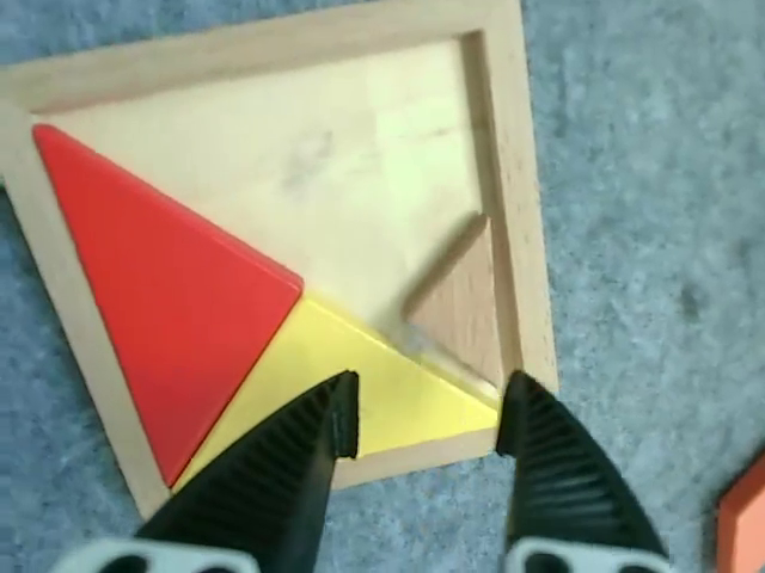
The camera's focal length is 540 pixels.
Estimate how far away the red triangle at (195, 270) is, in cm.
12.8
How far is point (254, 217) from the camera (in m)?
0.134
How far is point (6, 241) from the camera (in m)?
0.131
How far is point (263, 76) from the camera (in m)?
0.125
